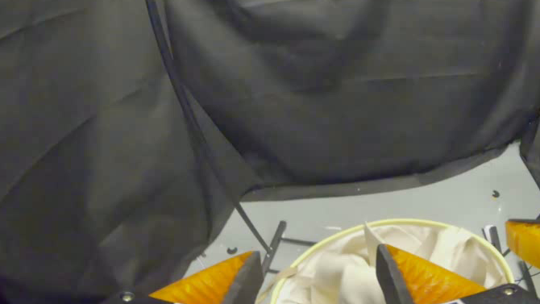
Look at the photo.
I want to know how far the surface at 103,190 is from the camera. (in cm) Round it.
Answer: 75
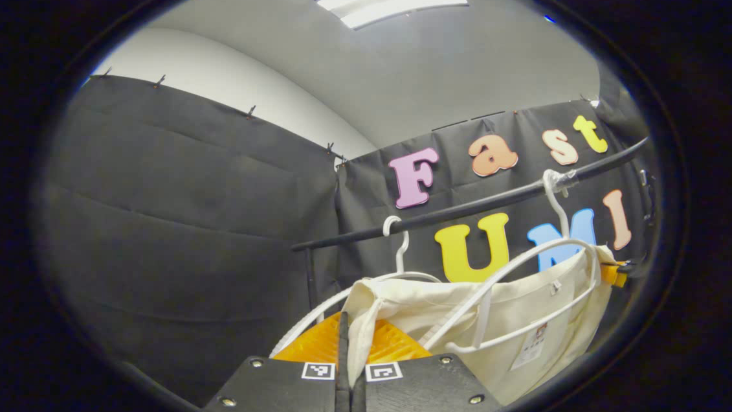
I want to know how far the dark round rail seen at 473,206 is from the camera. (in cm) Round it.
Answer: 25
